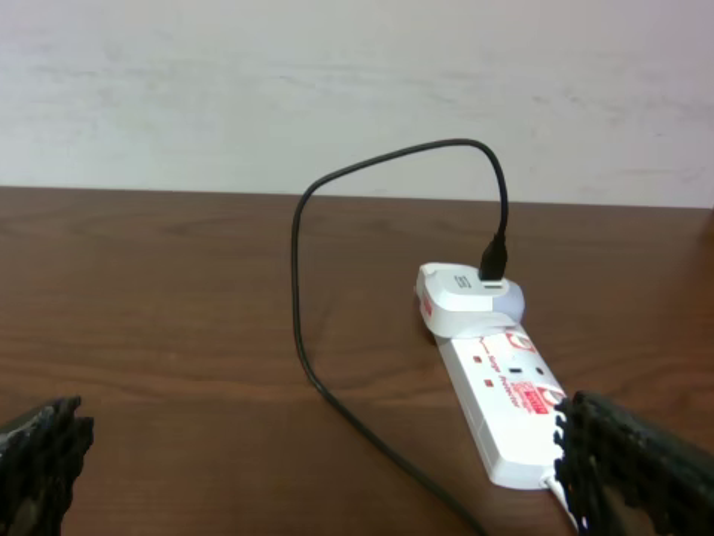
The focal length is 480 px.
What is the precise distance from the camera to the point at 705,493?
64mm

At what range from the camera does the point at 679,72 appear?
0.593 meters

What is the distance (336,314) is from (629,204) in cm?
48.1

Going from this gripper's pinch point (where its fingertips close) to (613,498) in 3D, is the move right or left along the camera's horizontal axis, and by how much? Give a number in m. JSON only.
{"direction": "right", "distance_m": 0.051}

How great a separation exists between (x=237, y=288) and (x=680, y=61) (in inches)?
22.22

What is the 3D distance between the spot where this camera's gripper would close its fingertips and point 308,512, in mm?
186

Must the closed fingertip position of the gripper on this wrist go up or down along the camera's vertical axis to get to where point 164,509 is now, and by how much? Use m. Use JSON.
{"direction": "down", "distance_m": 0.094}

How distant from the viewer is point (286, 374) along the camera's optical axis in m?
0.341

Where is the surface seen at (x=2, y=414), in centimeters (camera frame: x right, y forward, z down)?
(-22.7, 28.8, 9.4)

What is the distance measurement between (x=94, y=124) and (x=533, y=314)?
518 millimetres

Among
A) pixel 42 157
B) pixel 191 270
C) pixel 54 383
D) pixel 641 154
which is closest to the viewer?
pixel 54 383

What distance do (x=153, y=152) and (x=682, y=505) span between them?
1.973 ft

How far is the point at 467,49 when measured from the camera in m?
0.552

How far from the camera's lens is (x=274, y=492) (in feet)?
0.858

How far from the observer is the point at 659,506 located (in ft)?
0.237

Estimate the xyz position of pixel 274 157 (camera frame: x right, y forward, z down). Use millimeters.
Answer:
(-102, 588, -137)

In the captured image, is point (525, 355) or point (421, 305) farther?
point (421, 305)

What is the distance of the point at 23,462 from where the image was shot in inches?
2.67

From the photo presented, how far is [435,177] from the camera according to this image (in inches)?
24.67

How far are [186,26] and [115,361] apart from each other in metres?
0.368

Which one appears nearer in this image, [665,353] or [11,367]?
[11,367]

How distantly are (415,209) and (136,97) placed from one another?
0.356m

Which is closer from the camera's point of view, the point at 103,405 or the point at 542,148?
the point at 103,405

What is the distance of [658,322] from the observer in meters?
0.442

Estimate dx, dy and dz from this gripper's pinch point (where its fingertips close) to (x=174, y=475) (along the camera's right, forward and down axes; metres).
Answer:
(-0.094, 0.170, 0.083)

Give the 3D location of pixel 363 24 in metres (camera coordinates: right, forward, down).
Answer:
(0.006, 0.525, -0.265)

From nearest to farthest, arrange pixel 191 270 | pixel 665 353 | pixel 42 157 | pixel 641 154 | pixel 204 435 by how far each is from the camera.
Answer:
pixel 204 435 < pixel 665 353 < pixel 191 270 < pixel 42 157 < pixel 641 154
